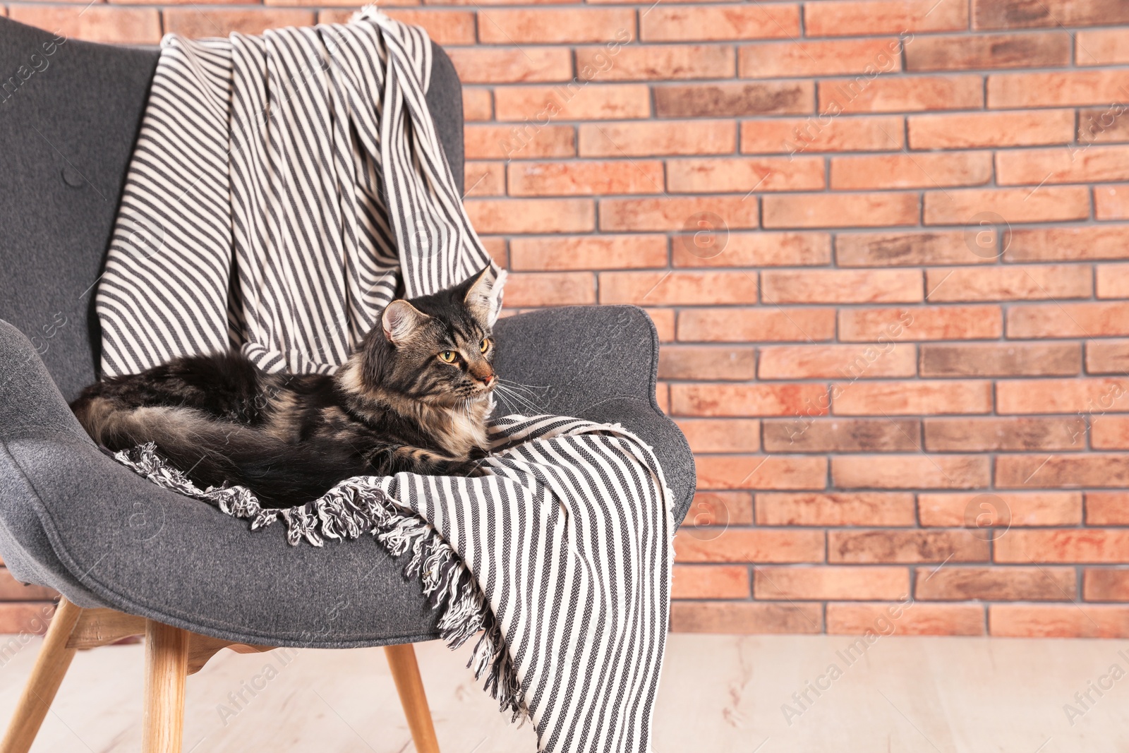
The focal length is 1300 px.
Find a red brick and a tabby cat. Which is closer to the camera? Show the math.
Red brick: at (835, 509), depth ≈ 189.7 cm
Tabby cat: at (315, 411), depth ≈ 128.9 cm
Comparison: 128.9 < 189.7
Closer to the camera: tabby cat
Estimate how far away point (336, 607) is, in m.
1.027
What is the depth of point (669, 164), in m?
1.871
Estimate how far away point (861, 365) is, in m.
1.872
